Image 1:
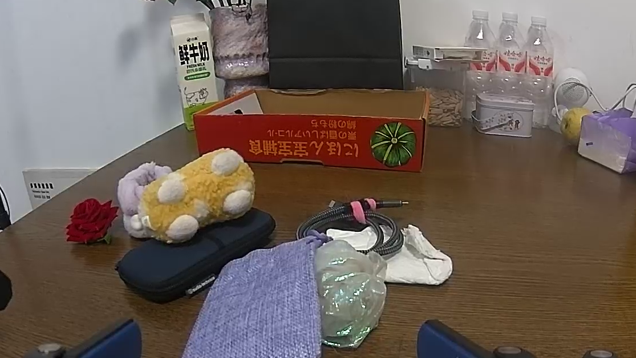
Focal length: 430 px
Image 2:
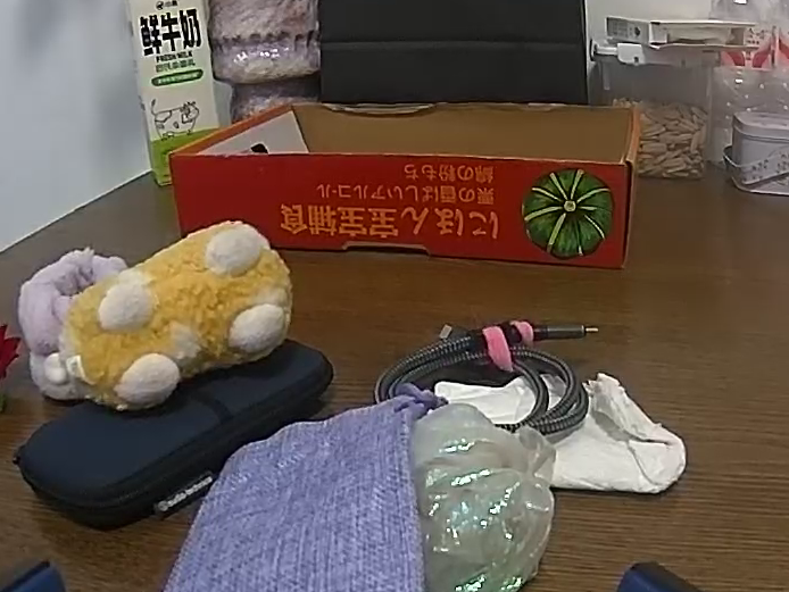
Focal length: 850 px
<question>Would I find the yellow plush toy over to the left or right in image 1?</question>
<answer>left</answer>
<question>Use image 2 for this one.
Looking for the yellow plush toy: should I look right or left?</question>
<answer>left</answer>
